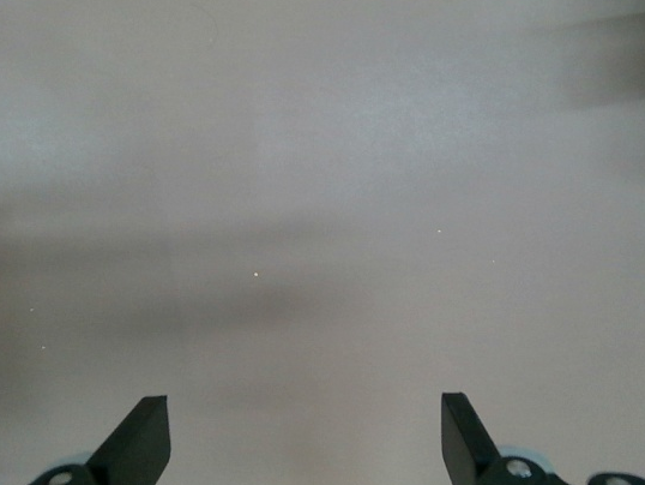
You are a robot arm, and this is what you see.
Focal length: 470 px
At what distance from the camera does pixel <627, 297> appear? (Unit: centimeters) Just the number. 59.9
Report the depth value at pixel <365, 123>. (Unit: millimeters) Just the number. 580
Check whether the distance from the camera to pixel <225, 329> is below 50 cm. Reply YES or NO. NO.
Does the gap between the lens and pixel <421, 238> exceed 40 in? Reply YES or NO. NO.
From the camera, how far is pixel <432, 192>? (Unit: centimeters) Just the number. 59.1
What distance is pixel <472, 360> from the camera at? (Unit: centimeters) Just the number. 62.6
